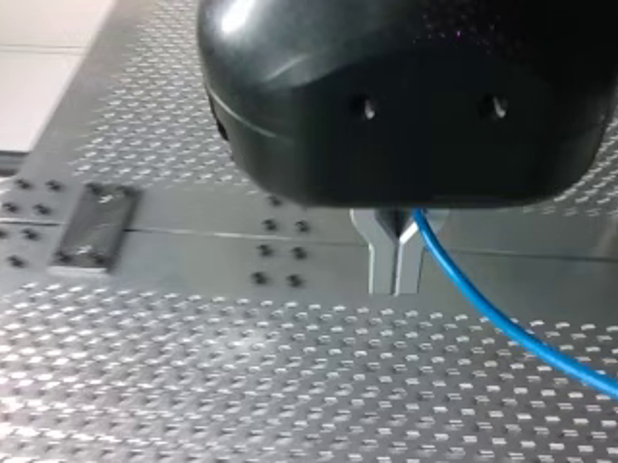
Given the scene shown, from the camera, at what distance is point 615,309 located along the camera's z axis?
0.46 meters

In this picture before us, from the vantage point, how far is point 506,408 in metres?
0.42

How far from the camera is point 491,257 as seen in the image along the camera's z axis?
0.50 metres

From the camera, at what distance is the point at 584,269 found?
0.49 metres

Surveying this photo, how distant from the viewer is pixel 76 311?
49.3 cm

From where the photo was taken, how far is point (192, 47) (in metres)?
0.72

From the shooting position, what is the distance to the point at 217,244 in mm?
529

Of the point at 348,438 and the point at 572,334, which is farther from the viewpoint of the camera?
the point at 572,334

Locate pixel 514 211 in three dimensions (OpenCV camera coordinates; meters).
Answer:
(0.191, -0.019, 0.534)

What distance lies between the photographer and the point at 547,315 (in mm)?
462

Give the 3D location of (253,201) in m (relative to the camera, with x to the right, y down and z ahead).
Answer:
(-0.052, -0.028, 0.560)

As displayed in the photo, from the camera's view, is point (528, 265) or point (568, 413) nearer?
point (568, 413)

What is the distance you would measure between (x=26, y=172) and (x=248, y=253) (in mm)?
246

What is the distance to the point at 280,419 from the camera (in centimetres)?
42.2

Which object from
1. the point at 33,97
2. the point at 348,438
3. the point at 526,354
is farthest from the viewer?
the point at 33,97

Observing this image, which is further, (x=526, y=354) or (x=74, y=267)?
(x=74, y=267)

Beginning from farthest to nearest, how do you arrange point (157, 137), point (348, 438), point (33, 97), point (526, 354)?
point (33, 97), point (157, 137), point (526, 354), point (348, 438)

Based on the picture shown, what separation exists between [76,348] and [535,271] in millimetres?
380

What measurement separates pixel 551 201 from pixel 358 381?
0.26m

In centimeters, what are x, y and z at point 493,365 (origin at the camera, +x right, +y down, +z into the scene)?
(14.1, 10.3, 43.9)

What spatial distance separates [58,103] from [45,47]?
1.43 metres

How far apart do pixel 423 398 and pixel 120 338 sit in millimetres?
241

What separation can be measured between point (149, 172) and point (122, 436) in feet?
0.87
